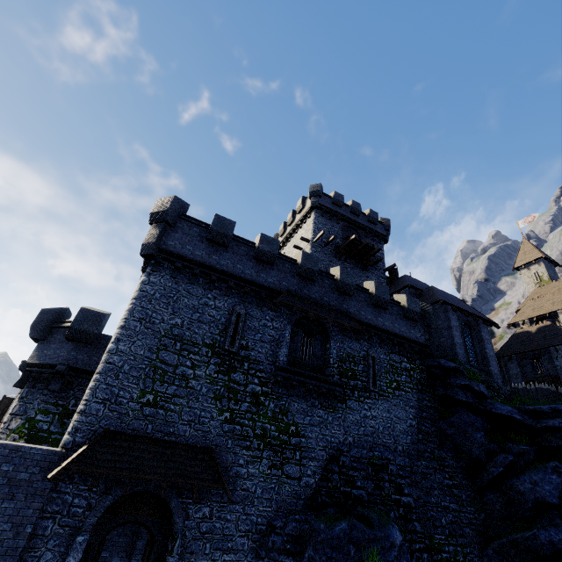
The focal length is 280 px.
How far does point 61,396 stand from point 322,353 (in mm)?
14366

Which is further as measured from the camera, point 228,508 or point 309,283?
point 309,283

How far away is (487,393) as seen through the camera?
19.2m

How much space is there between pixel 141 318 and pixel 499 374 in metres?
26.8

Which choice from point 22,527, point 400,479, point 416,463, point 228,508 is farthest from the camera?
point 416,463

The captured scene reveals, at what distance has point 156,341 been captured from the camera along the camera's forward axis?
13.2 metres

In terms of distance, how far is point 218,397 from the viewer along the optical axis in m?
13.3

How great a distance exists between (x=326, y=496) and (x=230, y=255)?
13.2 meters

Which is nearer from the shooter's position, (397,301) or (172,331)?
(172,331)

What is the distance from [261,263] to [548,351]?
28323 mm

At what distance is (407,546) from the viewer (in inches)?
517

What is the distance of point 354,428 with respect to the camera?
51.4 feet

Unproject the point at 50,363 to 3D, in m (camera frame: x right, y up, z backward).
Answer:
(-12.48, -4.45, -15.22)

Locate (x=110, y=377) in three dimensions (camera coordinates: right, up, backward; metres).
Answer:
(-7.21, -4.06, -11.86)

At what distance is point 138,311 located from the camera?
13469mm

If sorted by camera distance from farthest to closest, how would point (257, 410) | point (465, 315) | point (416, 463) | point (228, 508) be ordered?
point (465, 315) → point (416, 463) → point (257, 410) → point (228, 508)

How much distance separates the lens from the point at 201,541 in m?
10.8

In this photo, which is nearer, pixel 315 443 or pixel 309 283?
pixel 315 443

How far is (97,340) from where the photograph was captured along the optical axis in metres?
16.0

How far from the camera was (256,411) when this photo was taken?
13805 millimetres

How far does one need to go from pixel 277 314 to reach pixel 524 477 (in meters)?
16.6

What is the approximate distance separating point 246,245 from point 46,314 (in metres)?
12.8

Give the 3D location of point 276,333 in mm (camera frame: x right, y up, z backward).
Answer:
(-277, -3001, -16141)
